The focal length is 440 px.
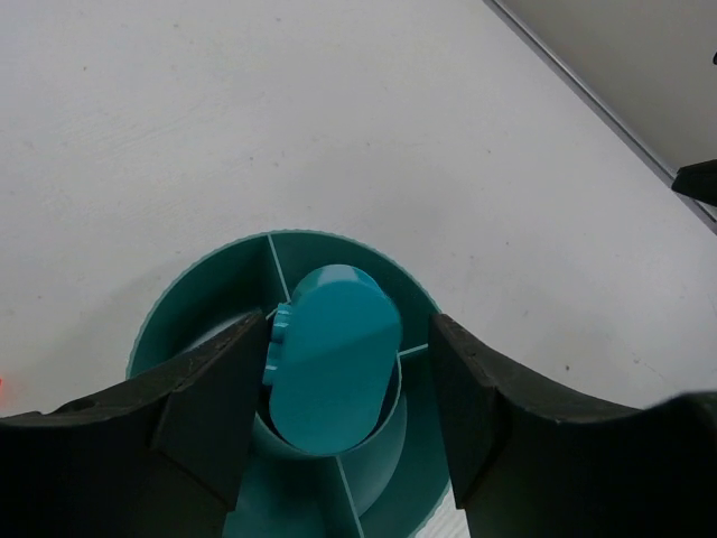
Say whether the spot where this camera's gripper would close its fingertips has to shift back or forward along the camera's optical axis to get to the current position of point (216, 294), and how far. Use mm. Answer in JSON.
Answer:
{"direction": "forward", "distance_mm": 79}

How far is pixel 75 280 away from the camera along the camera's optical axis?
0.264 m

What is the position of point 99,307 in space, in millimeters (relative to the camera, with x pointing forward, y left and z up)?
(262, 158, -20)

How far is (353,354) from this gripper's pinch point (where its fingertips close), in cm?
1.2

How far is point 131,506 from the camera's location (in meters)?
0.066

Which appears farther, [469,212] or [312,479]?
[469,212]

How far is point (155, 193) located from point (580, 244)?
14.32 inches

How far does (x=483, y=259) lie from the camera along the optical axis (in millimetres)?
365

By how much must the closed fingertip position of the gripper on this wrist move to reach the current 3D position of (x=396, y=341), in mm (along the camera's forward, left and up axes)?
(6, -18, -7)

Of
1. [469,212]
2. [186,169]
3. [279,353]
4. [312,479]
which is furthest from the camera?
[469,212]

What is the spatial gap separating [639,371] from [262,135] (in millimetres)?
368

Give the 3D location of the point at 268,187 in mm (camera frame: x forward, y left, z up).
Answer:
(331, 71, 66)

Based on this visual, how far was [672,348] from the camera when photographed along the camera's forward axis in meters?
0.389

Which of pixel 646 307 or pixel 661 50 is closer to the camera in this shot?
pixel 646 307

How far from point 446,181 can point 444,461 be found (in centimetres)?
25.4

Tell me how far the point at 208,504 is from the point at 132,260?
0.225 meters

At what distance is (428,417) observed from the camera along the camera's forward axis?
0.234 meters

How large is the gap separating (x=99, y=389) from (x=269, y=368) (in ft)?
0.517

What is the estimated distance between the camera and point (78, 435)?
2.07 inches

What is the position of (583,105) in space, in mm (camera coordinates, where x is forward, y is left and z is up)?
(499, -254, 194)

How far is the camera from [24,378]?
0.237 m

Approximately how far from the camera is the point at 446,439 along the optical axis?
0.117 m

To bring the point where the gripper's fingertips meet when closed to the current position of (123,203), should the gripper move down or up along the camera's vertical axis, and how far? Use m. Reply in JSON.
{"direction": "up", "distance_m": 0.065}

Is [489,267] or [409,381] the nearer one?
[409,381]

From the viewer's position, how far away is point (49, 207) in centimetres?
27.7

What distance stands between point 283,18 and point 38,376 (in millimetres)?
359

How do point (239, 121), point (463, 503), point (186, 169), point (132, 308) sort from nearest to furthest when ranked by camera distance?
1. point (463, 503)
2. point (132, 308)
3. point (186, 169)
4. point (239, 121)
